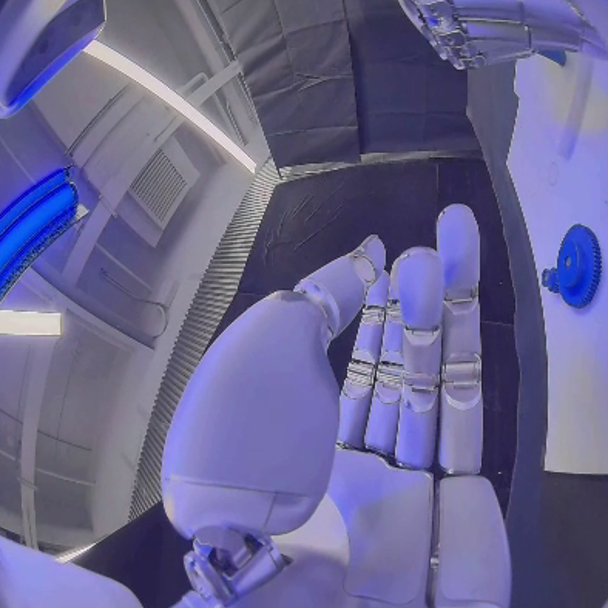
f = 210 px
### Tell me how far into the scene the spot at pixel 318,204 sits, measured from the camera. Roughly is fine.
1.2 meters

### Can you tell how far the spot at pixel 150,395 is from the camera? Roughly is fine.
1.2 meters

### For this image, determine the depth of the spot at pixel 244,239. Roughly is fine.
1.4 meters

